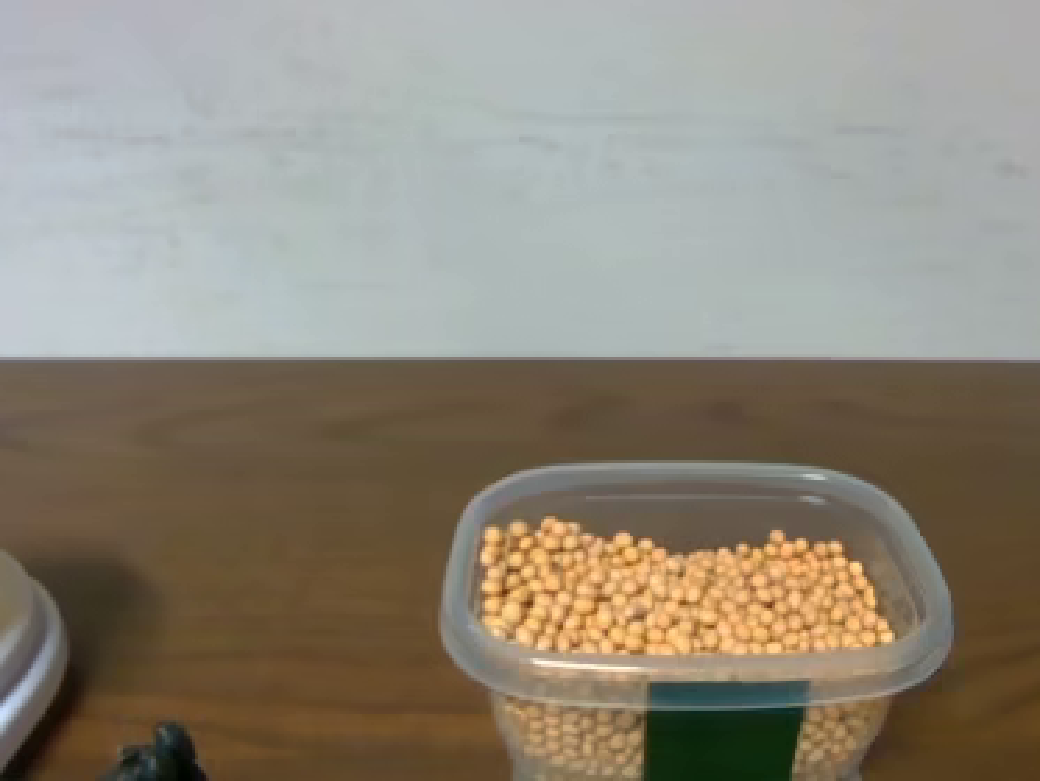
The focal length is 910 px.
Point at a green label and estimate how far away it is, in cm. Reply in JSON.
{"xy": [717, 751], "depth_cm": 27.2}
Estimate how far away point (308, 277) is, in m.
0.58
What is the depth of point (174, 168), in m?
0.54
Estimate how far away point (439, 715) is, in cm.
33.1
